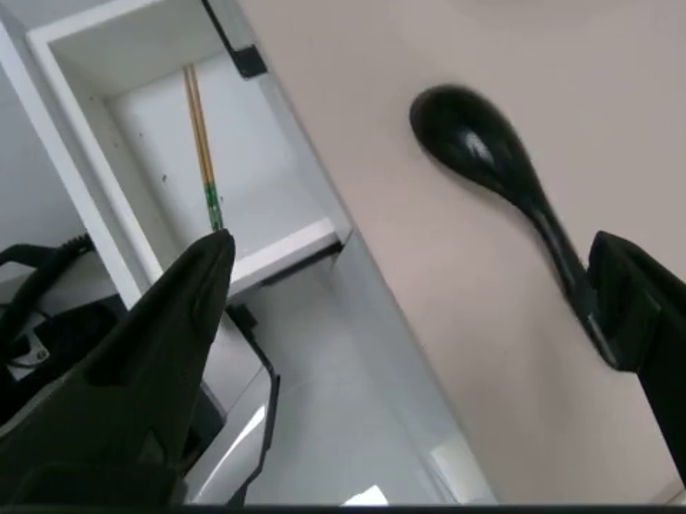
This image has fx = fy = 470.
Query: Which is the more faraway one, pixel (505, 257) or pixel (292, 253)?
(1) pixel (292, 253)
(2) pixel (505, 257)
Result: (1)
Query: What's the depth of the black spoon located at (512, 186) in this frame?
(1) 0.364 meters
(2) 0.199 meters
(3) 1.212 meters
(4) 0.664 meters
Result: (2)
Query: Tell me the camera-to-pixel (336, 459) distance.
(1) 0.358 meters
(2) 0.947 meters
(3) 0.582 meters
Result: (2)
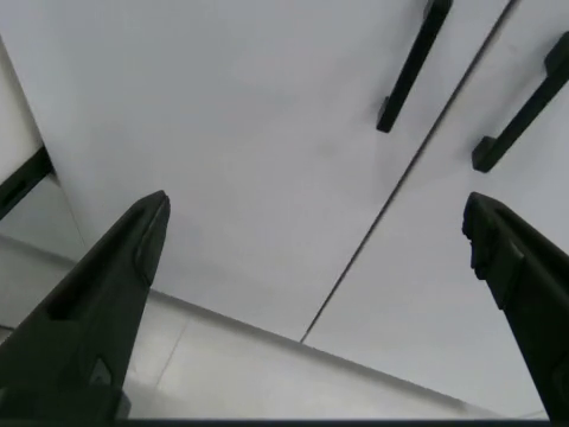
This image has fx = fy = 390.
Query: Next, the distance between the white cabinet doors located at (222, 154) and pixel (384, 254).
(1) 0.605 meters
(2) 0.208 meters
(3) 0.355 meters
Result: (2)
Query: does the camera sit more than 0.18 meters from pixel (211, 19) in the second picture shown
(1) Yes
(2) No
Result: (1)
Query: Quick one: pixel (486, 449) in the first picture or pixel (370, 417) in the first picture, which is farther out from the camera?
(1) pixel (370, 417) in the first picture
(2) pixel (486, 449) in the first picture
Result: (1)
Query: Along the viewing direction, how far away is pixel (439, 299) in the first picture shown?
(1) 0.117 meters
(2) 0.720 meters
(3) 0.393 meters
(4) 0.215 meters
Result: (4)
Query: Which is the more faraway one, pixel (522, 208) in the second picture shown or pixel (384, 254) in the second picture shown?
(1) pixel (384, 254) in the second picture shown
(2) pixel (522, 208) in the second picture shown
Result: (1)
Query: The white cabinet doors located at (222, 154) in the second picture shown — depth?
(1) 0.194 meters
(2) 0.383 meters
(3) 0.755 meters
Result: (2)
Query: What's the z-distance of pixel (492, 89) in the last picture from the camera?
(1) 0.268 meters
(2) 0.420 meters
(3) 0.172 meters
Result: (1)
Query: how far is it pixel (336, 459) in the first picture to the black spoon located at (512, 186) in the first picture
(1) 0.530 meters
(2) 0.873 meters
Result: (2)
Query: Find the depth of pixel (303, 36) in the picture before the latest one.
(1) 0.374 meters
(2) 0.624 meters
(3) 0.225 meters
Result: (3)
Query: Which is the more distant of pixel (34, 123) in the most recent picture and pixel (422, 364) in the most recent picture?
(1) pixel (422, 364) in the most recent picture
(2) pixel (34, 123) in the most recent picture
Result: (1)
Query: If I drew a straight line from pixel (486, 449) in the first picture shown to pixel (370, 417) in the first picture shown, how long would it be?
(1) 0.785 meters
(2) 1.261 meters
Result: (1)
